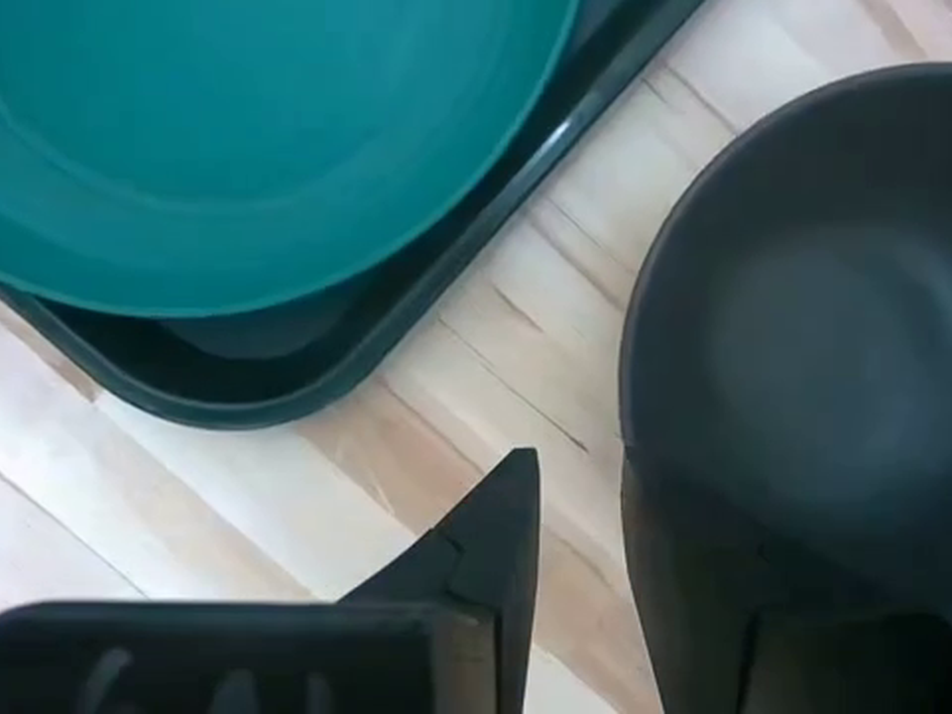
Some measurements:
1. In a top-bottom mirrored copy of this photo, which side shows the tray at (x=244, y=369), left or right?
left
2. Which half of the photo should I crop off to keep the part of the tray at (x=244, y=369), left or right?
right
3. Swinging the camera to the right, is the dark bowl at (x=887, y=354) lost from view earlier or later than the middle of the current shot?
later
